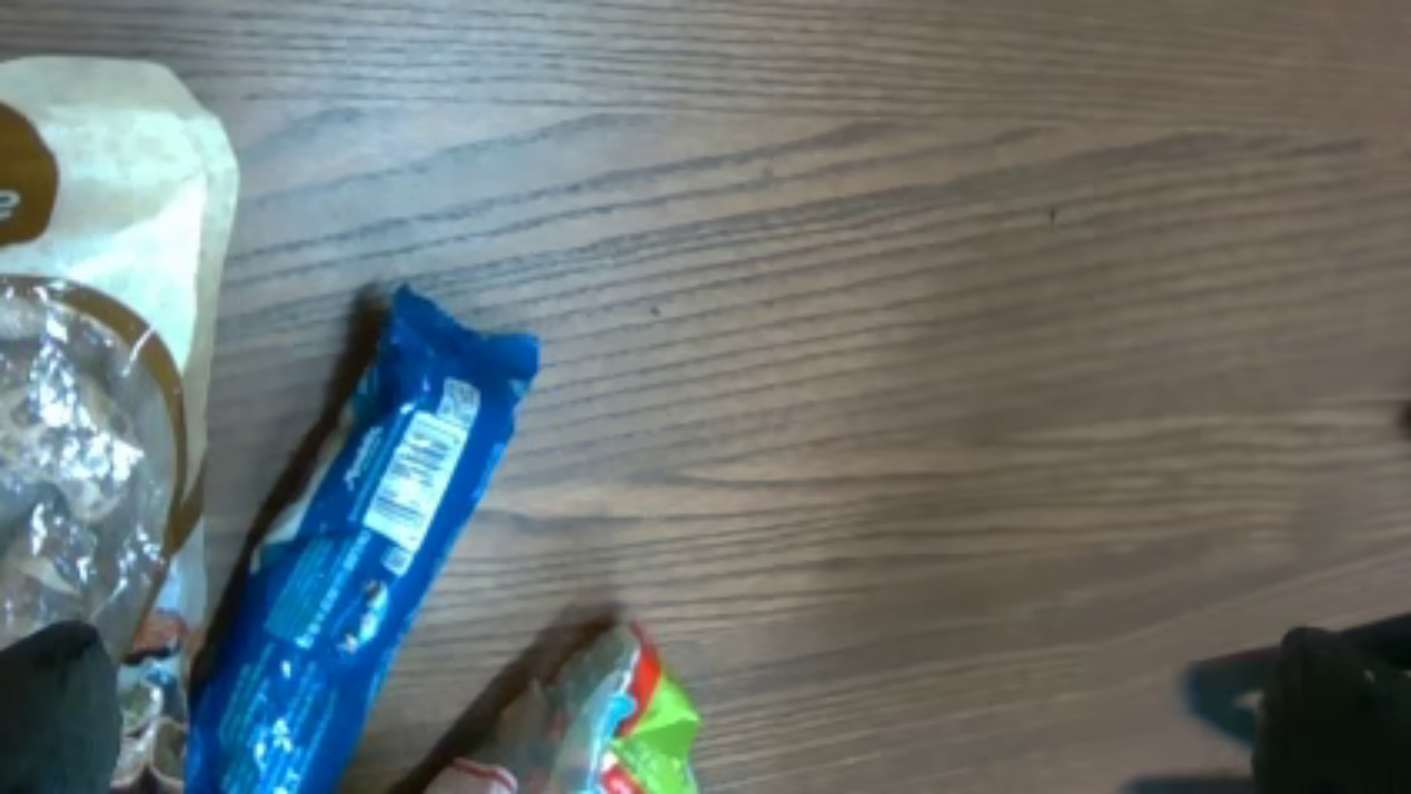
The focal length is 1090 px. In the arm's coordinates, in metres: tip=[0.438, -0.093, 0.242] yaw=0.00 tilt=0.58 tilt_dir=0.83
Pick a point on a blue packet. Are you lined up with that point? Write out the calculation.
Blue packet: at (351, 552)
Spot straight below the gripper: (331, 382)
Gap right in the image ≈ 0.001 m
Gap up in the image ≈ -0.042 m
Image right, in the arm's axes = (cos(yaw), sin(yaw)) = (cos(0.00), sin(0.00)) = (1.000, 0.000)
Image up, in the arm's axes = (-sin(yaw), cos(yaw)) = (0.000, 1.000)
Move = gap right × image right + gap up × image up = 0.001 × (1.000, 0.000) + (-0.042) × (0.000, 1.000) = (0.001, -0.042) m
New position = tip + move = (0.438, -0.093) + (0.001, -0.042) = (0.439, -0.135) m
Length of the move = √(0.001² + (-0.042)²) = 0.042 m
Lined up (within 0.02 m)? 0.042 ≥ 0.02, so no
